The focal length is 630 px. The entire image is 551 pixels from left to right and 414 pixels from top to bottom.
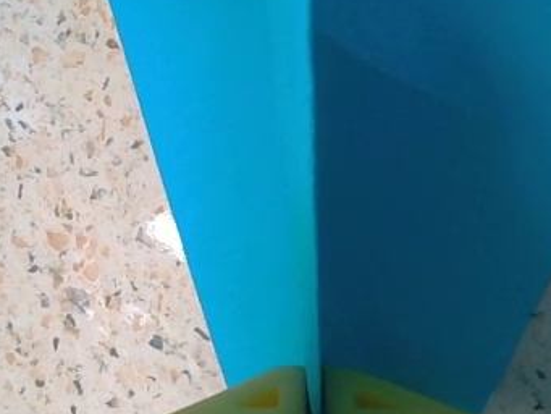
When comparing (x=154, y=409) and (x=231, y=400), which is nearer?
(x=231, y=400)

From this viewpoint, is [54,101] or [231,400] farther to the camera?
[54,101]

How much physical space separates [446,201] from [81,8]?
81 millimetres

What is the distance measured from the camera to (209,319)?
11.9cm

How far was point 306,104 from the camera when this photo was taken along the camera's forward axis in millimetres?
105

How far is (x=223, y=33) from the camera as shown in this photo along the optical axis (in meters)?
0.113

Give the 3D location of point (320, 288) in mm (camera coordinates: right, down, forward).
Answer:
(8, 13, 105)

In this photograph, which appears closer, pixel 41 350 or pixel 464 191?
pixel 464 191

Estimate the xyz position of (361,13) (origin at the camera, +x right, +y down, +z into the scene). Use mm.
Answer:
(14, -31, 100)

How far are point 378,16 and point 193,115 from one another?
0.039 m

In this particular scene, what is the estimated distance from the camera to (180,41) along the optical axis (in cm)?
11.7

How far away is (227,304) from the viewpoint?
0.384ft

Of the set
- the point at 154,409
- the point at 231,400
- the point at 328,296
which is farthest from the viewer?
the point at 154,409

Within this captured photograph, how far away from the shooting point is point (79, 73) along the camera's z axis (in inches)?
5.01

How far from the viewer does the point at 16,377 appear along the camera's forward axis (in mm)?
140

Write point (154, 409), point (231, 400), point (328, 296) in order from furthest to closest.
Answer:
point (154, 409)
point (328, 296)
point (231, 400)

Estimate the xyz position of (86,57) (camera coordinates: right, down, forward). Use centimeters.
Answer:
(-3.8, -3.0, 12.6)

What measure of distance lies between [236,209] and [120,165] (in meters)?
0.027

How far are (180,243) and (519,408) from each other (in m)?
0.065

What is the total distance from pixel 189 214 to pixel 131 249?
15mm

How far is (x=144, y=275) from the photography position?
12.4 centimetres

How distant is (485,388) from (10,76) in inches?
4.38

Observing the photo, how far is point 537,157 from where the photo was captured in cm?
9.2
